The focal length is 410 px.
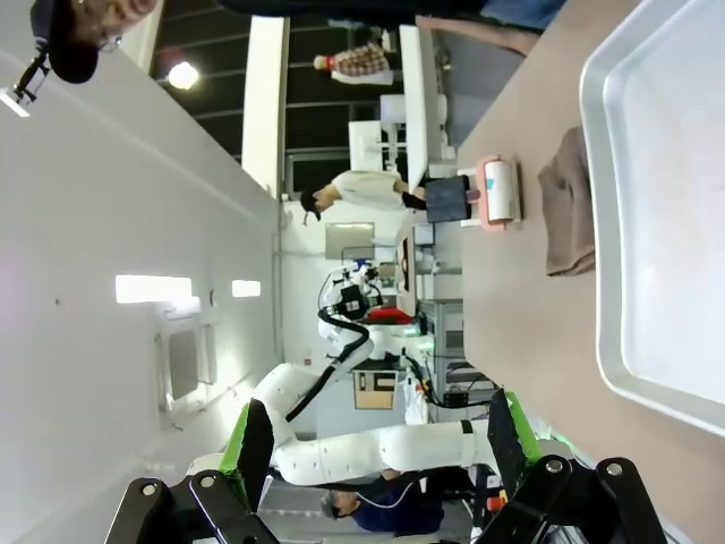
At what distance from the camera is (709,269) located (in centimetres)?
25.6

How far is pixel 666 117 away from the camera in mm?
284

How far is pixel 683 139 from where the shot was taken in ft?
0.875

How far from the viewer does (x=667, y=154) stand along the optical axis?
29.4 centimetres

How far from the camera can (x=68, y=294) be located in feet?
5.513

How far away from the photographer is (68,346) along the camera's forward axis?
5.534 ft

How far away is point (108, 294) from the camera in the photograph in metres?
2.019

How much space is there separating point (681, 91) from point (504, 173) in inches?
17.55

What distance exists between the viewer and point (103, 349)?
1975mm

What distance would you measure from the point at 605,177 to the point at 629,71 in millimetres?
124

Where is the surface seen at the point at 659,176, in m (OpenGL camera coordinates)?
(0.298, 0.106, -0.314)

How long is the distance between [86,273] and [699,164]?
2.285m

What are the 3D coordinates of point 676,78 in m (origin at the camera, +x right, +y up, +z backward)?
(0.303, 0.193, -0.263)

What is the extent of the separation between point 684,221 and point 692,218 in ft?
0.038
